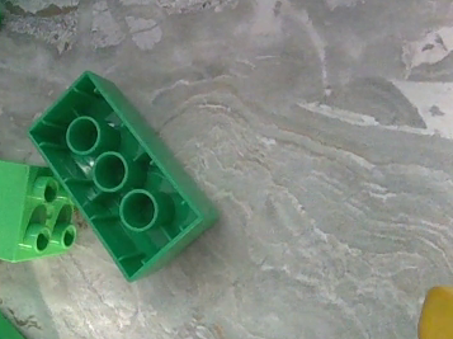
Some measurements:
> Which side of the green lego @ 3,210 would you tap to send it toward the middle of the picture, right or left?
left
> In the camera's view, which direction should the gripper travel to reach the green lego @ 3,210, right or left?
left
